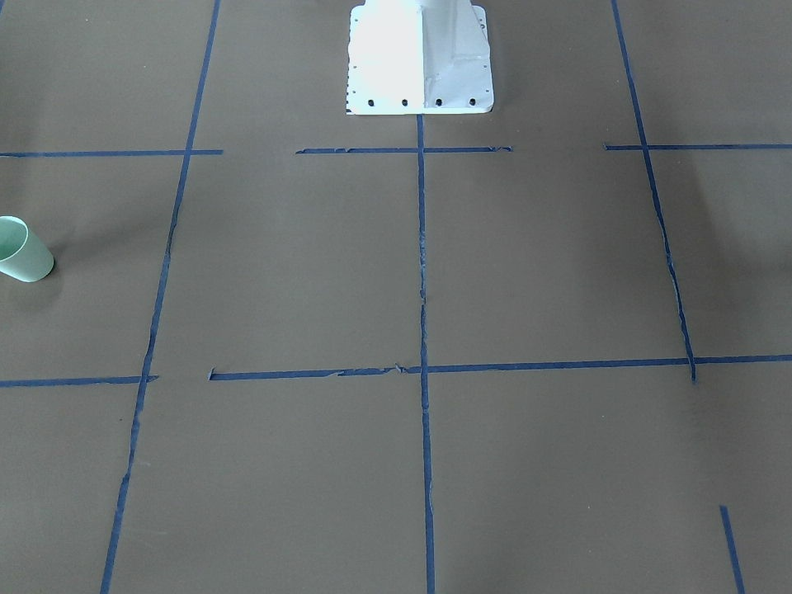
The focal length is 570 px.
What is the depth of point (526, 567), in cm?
73.0
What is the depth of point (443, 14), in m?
0.94
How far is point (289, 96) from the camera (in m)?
1.03
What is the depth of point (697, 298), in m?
0.90
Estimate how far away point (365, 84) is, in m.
1.03
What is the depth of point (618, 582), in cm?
72.8
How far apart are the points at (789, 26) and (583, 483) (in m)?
1.02
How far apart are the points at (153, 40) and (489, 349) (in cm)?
86.8
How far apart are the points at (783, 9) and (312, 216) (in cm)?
105.9
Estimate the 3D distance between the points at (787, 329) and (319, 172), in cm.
79.6
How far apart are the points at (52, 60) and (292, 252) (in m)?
0.62
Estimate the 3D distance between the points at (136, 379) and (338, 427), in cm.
30.0
